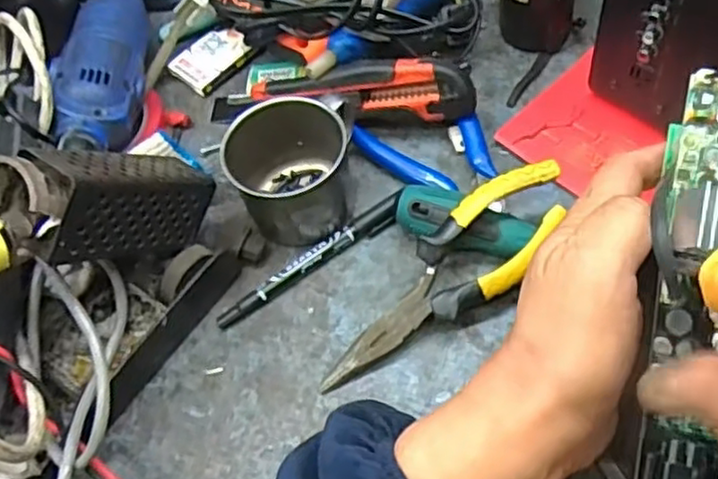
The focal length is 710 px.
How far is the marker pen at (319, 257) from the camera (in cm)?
41.0
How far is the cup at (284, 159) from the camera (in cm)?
41.4
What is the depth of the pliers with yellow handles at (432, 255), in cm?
37.4
